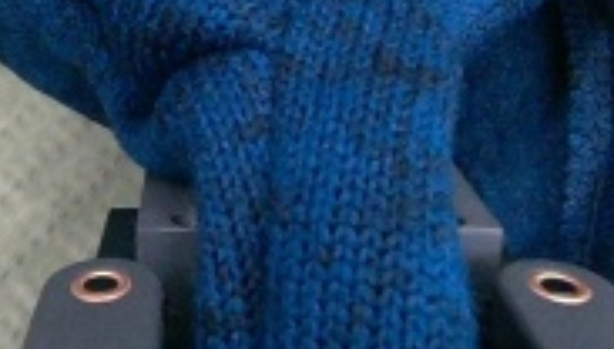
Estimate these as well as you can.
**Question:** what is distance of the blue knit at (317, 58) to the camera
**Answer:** Roughly 0.084 m

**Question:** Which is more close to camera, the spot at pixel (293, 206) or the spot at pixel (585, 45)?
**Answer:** The spot at pixel (293, 206)

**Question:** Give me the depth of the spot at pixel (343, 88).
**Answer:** Roughly 0.082 m

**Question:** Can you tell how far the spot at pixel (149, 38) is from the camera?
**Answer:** Roughly 0.088 m

